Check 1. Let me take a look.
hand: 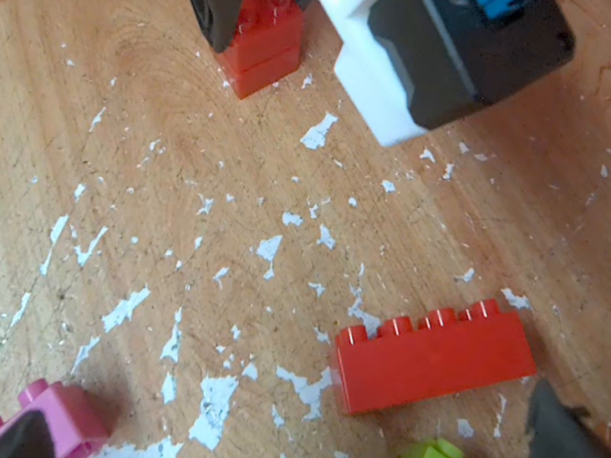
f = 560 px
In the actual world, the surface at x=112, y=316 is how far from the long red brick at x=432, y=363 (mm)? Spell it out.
One hundred twenty millimetres
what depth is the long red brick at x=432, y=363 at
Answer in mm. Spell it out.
One hundred ninety-eight millimetres
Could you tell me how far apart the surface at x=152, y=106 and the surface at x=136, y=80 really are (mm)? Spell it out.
Fifteen millimetres
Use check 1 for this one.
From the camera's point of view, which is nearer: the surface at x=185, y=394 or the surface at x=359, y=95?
The surface at x=359, y=95
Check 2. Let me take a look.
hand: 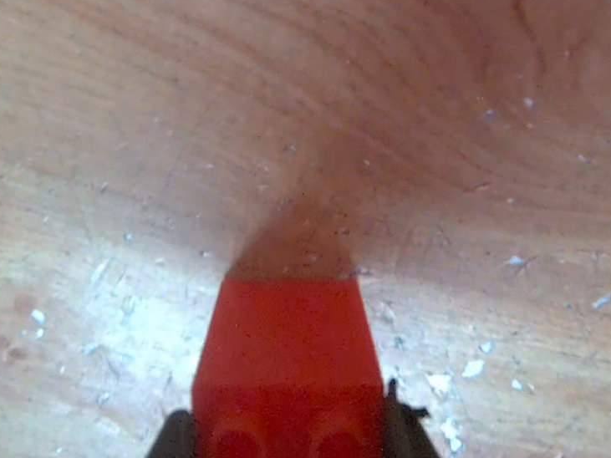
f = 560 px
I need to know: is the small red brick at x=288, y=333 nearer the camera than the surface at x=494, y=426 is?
Yes
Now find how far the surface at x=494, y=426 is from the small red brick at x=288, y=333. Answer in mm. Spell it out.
Sixty-five millimetres
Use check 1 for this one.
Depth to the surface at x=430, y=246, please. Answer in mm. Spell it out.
Two hundred thirty-nine millimetres
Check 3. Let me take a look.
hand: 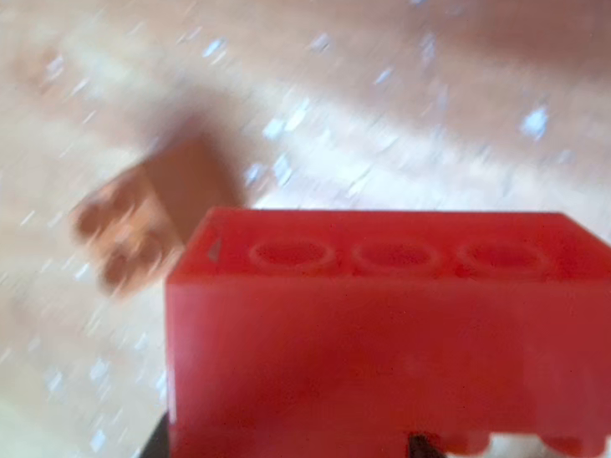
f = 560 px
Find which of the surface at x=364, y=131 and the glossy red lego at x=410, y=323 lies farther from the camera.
The surface at x=364, y=131
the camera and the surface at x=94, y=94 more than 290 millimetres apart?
No
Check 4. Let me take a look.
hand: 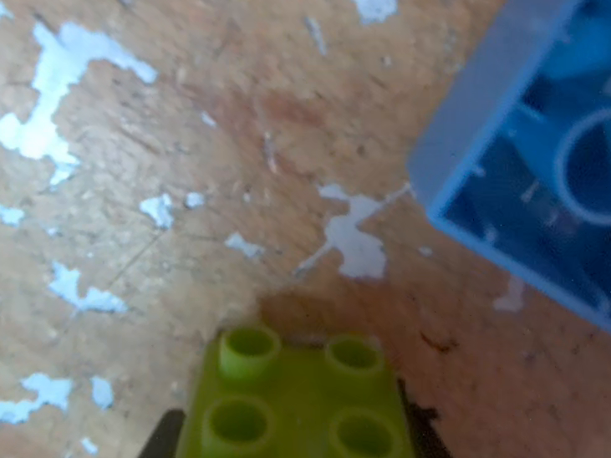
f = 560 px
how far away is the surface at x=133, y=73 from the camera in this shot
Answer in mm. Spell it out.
Eighty-six millimetres
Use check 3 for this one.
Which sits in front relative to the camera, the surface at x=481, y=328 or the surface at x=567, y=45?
The surface at x=481, y=328
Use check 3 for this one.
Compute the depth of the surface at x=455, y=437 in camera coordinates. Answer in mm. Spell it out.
Eighty millimetres
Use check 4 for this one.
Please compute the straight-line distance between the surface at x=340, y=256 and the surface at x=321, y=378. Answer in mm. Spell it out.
Eighteen millimetres
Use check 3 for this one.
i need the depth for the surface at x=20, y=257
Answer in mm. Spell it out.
Two hundred fifty-six millimetres
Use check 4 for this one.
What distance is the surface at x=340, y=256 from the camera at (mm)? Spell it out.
Ninety-seven millimetres
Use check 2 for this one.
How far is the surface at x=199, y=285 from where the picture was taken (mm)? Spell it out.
One hundred thirty-five millimetres
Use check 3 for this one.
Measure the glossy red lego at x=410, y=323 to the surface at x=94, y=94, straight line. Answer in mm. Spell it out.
One hundred seventy-four millimetres
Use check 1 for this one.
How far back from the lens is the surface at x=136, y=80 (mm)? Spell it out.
Two hundred fifty-one millimetres
